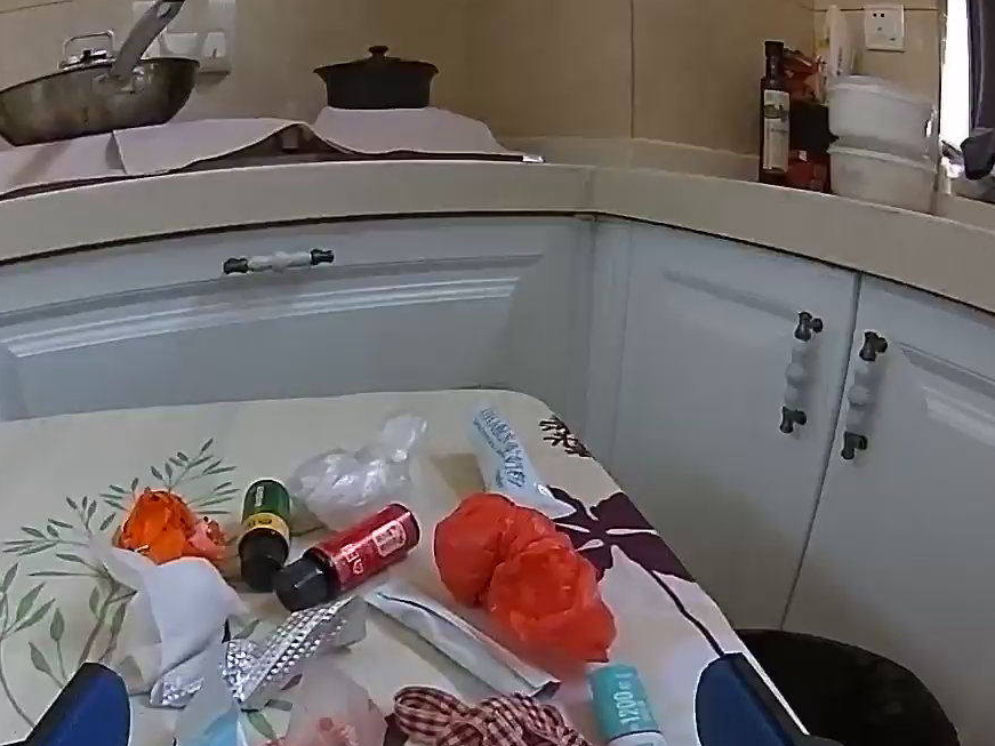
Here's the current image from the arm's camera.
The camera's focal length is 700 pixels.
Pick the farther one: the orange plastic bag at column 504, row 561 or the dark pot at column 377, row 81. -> The dark pot
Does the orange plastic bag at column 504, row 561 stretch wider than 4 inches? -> No
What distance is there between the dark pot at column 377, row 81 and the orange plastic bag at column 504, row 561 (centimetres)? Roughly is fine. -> 89 centimetres
